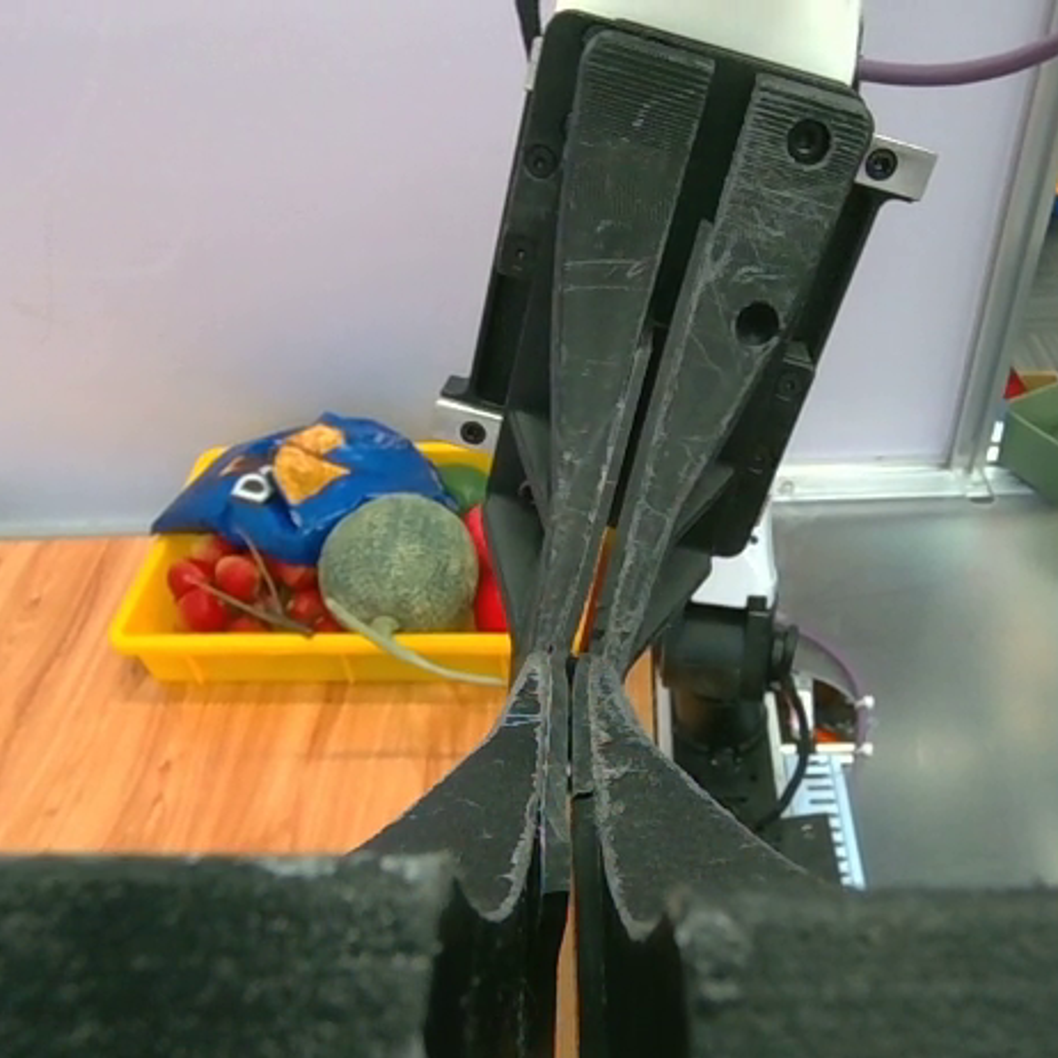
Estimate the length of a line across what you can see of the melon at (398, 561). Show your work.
Real span ≈ 10.3 cm
Opposite edges: (398, 495), (398, 630)
Span in the image = 630 − 495 = 135 px
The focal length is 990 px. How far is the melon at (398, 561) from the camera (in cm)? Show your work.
Depth = focal length × real span ÷ span in the image = 990 × 10.3 ÷ 135 = 75.5 cm
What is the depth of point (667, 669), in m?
0.63
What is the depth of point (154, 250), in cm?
81.4
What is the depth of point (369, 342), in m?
0.87
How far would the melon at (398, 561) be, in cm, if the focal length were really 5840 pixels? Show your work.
Depth = focal length × real span ÷ span in the image = 5840 × 10.3 ÷ 135 = 445.6 cm
